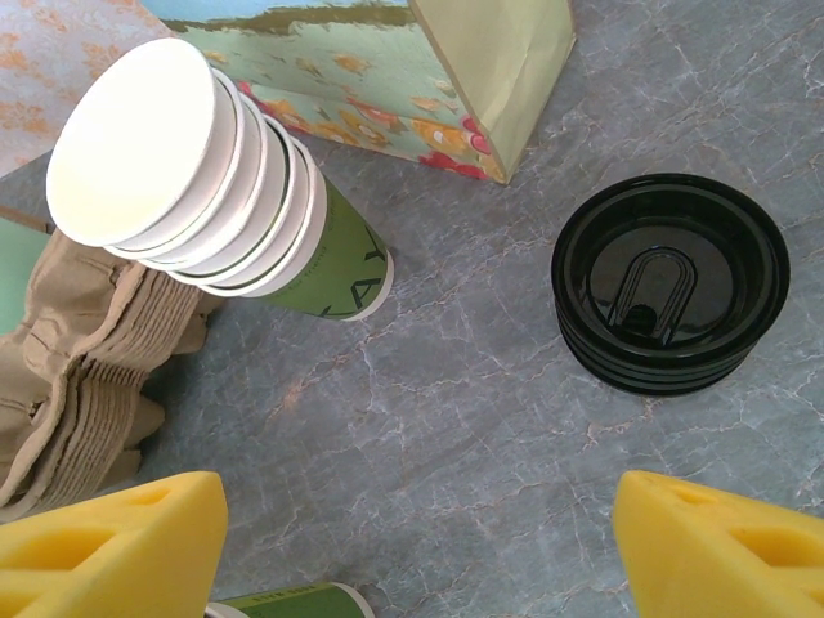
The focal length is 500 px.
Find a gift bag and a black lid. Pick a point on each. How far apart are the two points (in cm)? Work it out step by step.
Gift bag: pixel (435, 83), depth ~ 23.2 cm
Black lid: pixel (671, 264), depth ~ 22.3 cm
Offset across the image ~ 13.5 cm
Depth offset = 23.2 - 22.3 = 0.9 cm
Straight-line distance = sqrt(offset across the image**2 + depth offset**2) = sqrt(13.5**2 + 0.9**2) = 13.5 cm
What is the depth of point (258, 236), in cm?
21.1
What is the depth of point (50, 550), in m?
0.070
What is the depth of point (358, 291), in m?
0.297
